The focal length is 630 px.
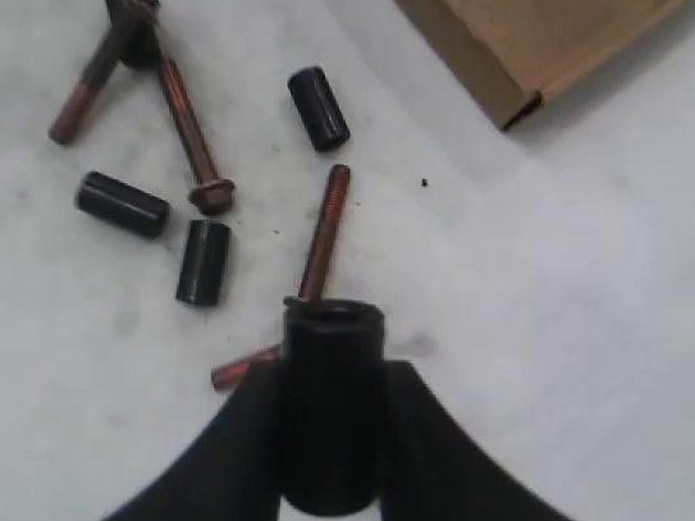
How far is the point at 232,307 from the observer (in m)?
0.278

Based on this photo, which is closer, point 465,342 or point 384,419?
point 384,419

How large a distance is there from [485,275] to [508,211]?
0.034 metres

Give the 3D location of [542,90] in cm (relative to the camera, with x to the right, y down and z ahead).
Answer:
(8.3, -7.3, 26.7)

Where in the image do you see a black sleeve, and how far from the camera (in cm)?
(333, 364), 10.5 cm

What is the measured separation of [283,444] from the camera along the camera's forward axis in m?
0.108

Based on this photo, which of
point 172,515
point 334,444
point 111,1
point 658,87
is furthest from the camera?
point 658,87

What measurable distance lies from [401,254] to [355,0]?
12.8 cm

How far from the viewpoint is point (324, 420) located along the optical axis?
10.5 cm

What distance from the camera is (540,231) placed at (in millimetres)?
303

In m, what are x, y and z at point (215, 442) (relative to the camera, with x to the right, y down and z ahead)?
(-0.018, 0.025, 0.087)

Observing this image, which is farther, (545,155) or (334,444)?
(545,155)

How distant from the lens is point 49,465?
25.8 cm

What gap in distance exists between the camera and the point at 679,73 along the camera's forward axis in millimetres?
325

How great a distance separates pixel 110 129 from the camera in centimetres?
28.2

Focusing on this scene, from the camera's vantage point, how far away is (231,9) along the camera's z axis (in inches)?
11.68

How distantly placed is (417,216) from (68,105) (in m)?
0.164
